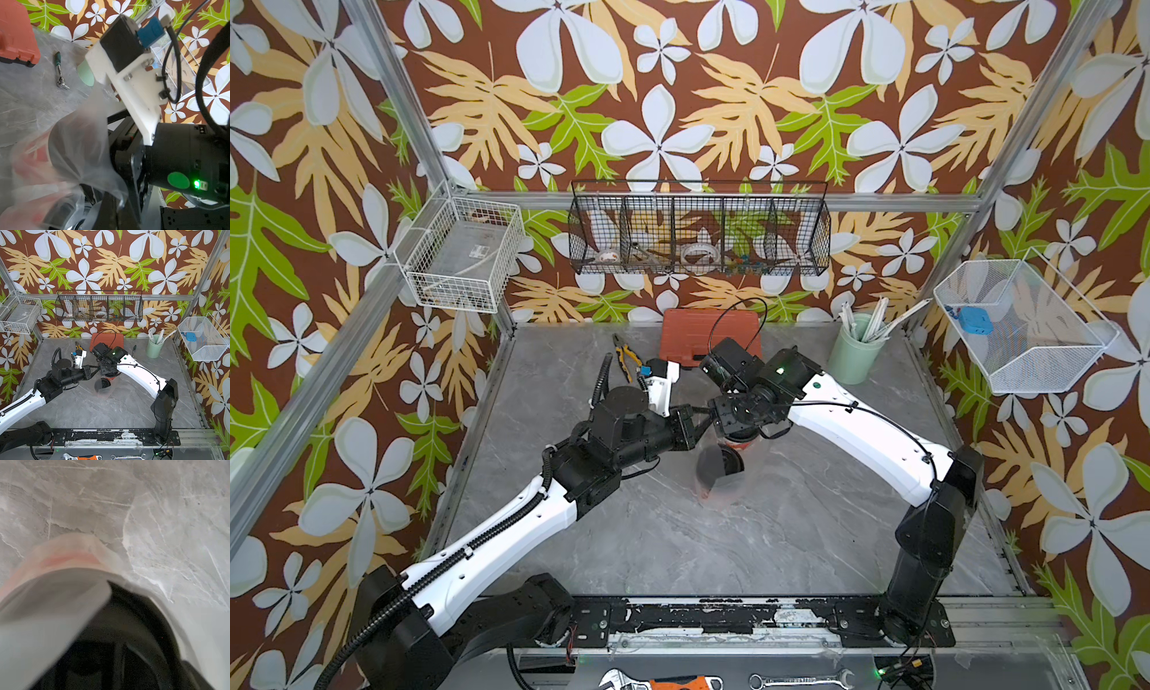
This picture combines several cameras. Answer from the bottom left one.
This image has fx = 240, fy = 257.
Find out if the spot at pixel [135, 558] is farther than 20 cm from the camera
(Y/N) Y
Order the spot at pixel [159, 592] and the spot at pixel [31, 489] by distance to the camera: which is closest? spot at pixel [31, 489]
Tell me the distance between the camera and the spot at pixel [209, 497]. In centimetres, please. 32.2
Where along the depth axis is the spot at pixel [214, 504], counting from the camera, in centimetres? 32.5
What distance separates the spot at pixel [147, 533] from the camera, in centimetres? 31.0
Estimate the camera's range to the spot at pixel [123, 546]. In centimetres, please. 30.5
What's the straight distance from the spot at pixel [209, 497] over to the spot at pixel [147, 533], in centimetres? 9.3
